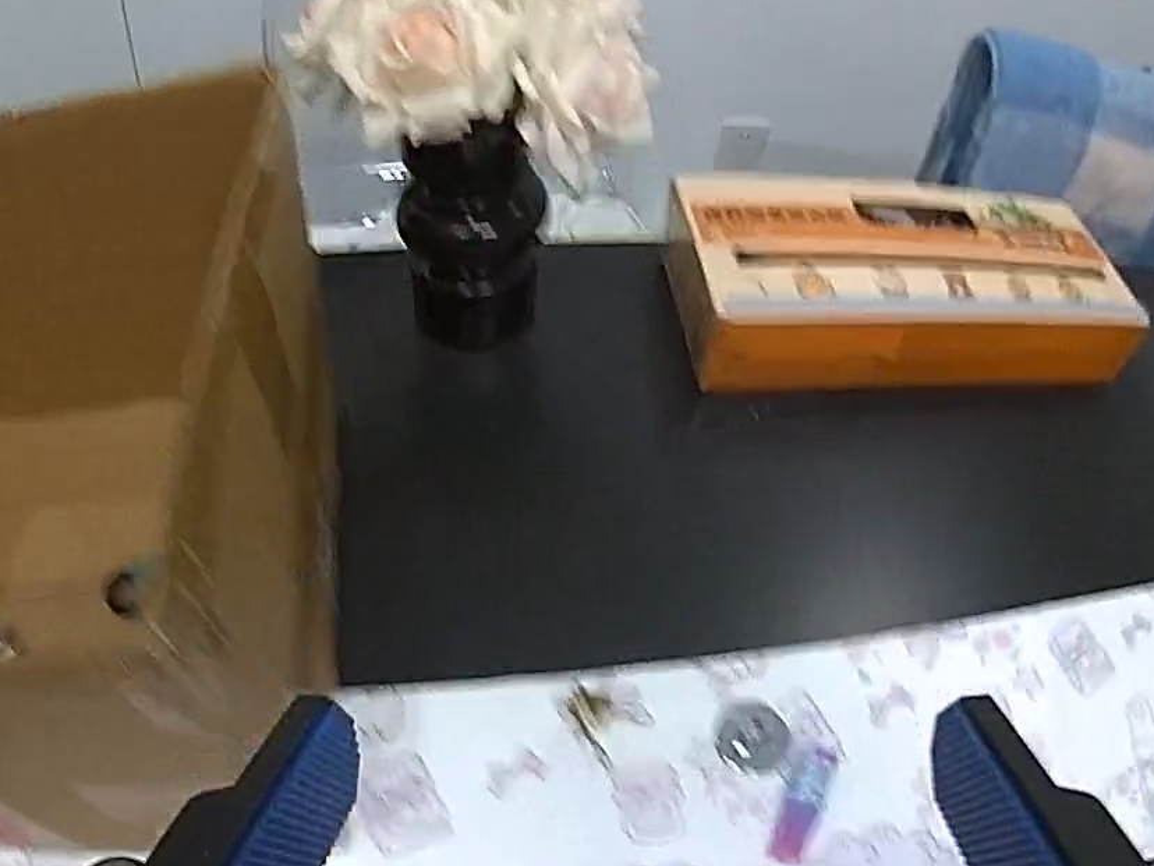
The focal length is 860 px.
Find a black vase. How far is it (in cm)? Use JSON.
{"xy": [473, 202], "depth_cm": 46.0}
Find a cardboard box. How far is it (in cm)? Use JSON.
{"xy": [799, 283], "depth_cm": 50.4}
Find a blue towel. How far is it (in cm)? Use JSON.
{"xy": [1039, 113], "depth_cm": 74.9}
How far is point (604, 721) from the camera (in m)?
0.399
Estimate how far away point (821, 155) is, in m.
1.450
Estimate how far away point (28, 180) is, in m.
0.318
